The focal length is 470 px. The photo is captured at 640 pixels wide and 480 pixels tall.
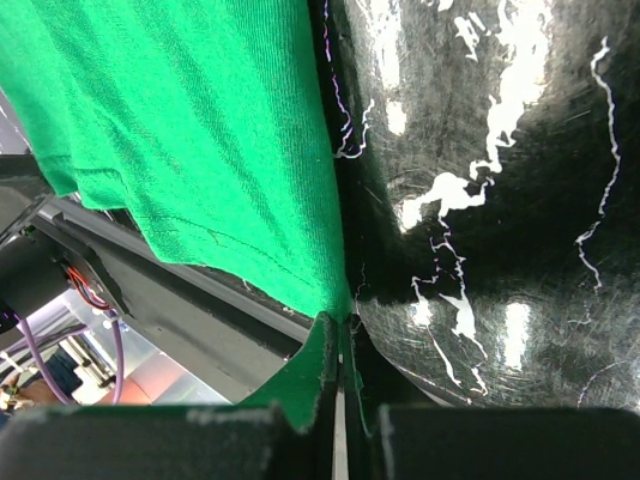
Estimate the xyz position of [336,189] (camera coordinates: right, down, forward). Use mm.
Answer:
(4, -13, 120)

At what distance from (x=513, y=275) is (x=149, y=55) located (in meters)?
0.113

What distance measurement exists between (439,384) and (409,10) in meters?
0.114

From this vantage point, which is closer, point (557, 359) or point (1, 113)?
point (557, 359)

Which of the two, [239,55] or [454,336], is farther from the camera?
[454,336]

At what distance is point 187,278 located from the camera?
0.287 m

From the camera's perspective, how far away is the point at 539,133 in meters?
0.080

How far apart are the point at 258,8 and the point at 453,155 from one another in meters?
0.049

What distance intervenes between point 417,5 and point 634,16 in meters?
0.034

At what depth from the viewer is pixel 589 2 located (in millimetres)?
64

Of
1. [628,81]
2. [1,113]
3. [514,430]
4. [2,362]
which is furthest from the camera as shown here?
[2,362]

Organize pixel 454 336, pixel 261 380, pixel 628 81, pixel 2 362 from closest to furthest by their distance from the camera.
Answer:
pixel 628 81, pixel 454 336, pixel 261 380, pixel 2 362

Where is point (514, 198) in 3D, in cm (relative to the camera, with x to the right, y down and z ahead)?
(3.8, -0.8, 9.1)

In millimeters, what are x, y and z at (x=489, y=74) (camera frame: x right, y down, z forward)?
(29, -28, 80)

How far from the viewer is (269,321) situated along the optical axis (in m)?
0.242

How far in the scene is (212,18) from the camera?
10.6 cm

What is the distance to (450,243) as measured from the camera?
110 millimetres

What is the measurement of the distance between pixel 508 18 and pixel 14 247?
1.470 ft

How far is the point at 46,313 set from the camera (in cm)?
75.3

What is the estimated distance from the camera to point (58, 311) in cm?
76.4

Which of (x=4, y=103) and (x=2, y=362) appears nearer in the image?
(x=4, y=103)

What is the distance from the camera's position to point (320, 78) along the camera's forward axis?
0.108 m

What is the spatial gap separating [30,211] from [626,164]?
274mm
